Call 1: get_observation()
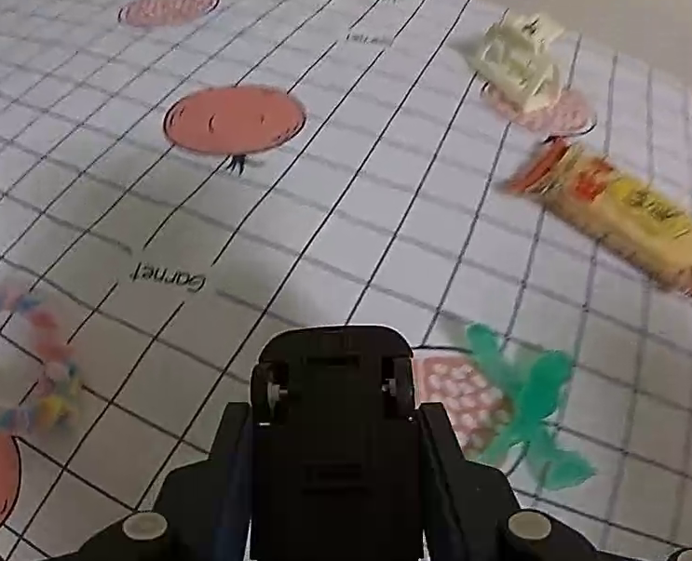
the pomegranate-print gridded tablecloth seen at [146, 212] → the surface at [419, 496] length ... 7 in
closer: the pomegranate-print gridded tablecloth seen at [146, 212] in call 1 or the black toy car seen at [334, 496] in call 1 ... the black toy car
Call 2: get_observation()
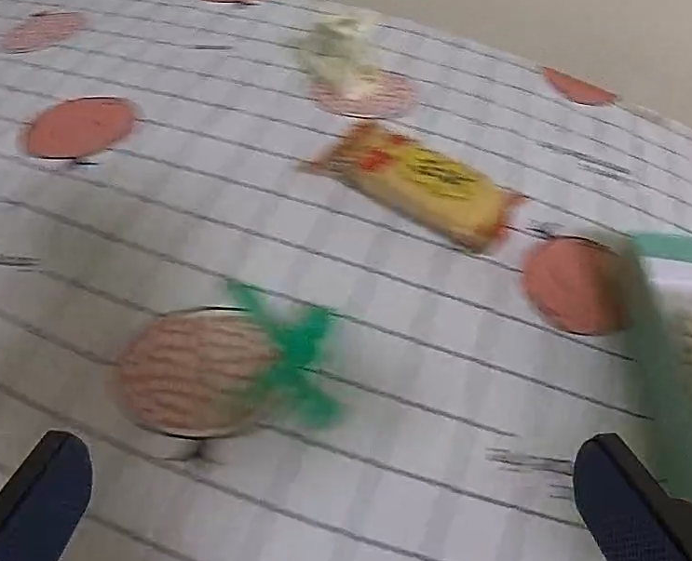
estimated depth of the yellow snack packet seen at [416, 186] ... 11 in
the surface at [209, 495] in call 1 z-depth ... 3 in
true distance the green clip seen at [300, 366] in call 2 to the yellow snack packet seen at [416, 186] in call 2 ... 4 in
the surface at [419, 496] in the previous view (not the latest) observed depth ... 4 in
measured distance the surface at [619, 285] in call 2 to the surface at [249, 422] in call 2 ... 8 in
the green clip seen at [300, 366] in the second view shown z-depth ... 9 in
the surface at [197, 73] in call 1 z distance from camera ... 12 in
